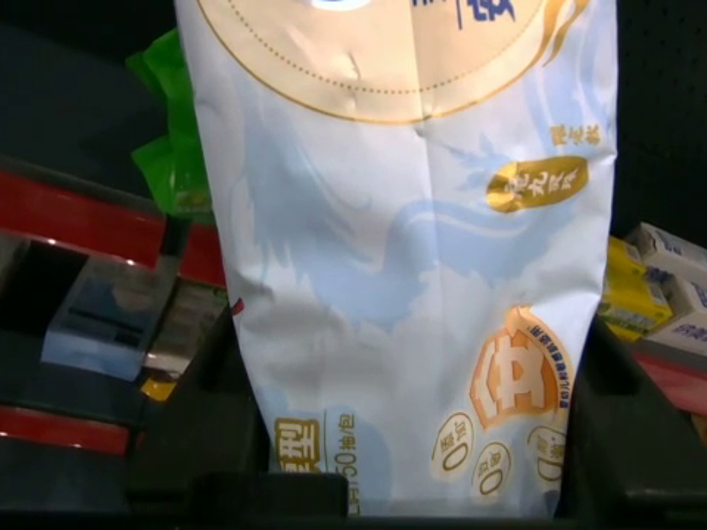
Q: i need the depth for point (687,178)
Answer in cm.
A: Roughly 65.0 cm from the viewpoint.
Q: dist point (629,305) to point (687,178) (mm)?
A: I get 367 mm.
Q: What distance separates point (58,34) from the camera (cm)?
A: The depth is 38.2 cm.
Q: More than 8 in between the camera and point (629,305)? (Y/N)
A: Y.
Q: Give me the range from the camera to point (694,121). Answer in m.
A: I'd say 0.586 m.
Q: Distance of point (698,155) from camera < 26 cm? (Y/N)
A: N.
